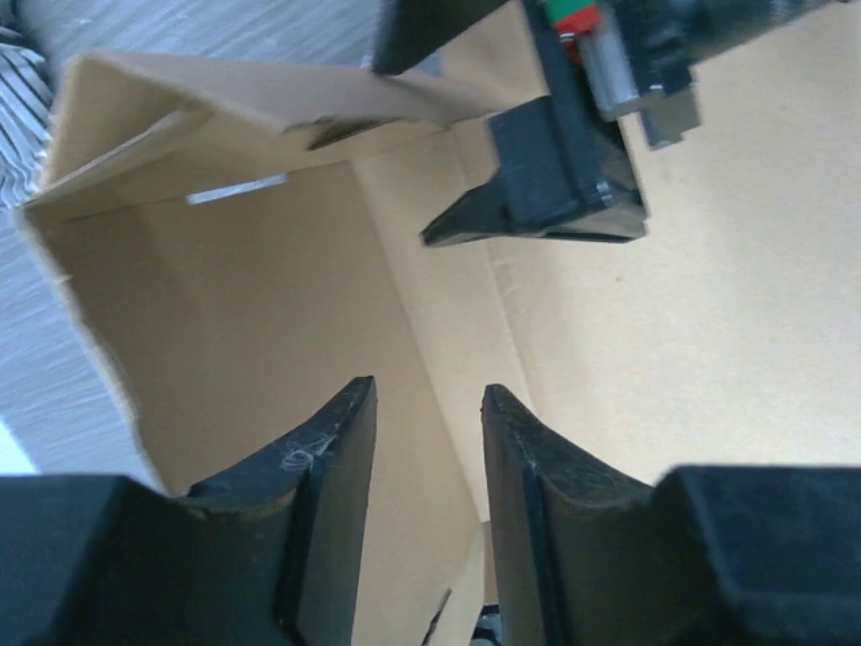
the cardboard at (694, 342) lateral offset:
right by 0.151 meters
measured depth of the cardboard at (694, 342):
0.298 meters
